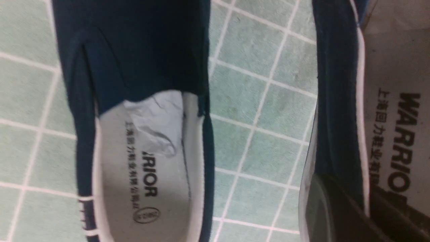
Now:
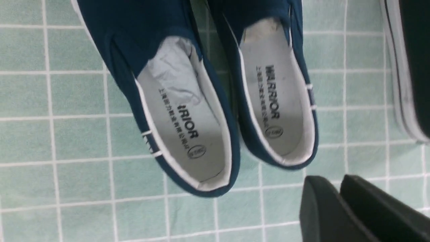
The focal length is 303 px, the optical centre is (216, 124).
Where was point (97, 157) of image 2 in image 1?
[6, 180]
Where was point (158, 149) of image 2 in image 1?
[94, 226]
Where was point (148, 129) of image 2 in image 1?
[90, 194]
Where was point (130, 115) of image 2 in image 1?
[73, 137]
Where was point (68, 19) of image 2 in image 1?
out of view
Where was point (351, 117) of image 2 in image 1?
hidden
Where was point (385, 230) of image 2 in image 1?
on the gripper
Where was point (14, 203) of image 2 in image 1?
out of view
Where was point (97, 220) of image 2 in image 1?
out of view
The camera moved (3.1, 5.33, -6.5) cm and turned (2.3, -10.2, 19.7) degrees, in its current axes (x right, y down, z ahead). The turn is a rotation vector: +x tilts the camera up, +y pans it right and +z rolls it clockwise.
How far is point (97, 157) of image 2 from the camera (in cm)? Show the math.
In image 1: (6, 180)
Lens distortion: small
Without the rotation = (6, 180) rotated by (-2.3, 10.2, -19.7) degrees = (104, 240)
Parallax in y = 240 - 157 = 83 px
Pixels from centre = 240 - 124 = 116 px
Depth = (focal length * move down - pixels from centre * move ahead) / parallax = (303 * 5.33 - 116 * (-6.5)) / 83 = (1614.99 - (-754)) / 83 = 2368.99 / 83 = 28.5 cm
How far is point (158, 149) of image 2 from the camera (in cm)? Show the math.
In image 1: (94, 226)
Lens distortion: small
Without the rotation = (94, 226) rotated by (-2.3, 10.2, -19.7) degrees = (192, 260)
Parallax in y = 260 - 149 = 111 px
Pixels from centre = 260 - 124 = 136 px
Depth = (focal length * move down - pixels from centre * move ahead) / parallax = (303 * 5.33 - 136 * (-6.5)) / 111 = (1614.99 - (-884)) / 111 = 2498.99 / 111 = 22.5 cm
